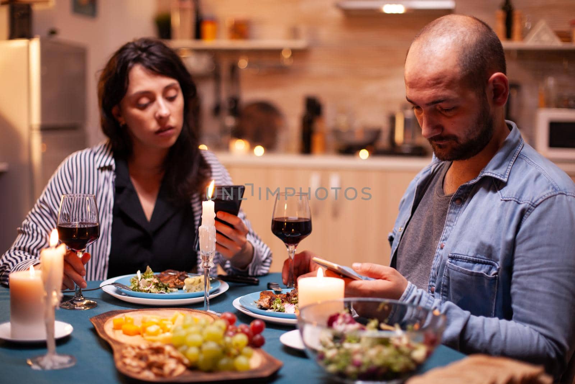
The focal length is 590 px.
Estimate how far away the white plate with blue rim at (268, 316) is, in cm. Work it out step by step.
Edges: (238, 297), (296, 324)
Physical size ≈ 13.7 cm
Size in the image = √((296 - 238)² + (324 - 297)²) = 64 px
Depth = focal length · physical size / size in the image = 590 · 13.7 / 64 = 126.3 cm
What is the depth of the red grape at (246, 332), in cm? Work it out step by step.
Edges: (239, 325), (252, 338)
Physical size ≈ 3.3 cm
Size in the image = √((252 - 239)² + (338 - 325)²) = 18 px
Depth = focal length · physical size / size in the image = 590 · 3.3 / 18 = 108.2 cm
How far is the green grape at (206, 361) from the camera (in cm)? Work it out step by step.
Edges: (198, 360), (215, 365)
Physical size ≈ 2.8 cm
Size in the image = √((215 - 198)² + (365 - 360)²) = 18 px
Depth = focal length · physical size / size in the image = 590 · 2.8 / 18 = 91.8 cm
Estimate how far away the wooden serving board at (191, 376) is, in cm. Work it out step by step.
Edges: (113, 359), (279, 360)
Physical size ≈ 28.1 cm
Size in the image = √((279 - 113)² + (360 - 359)²) = 166 px
Depth = focal length · physical size / size in the image = 590 · 28.1 / 166 = 99.9 cm
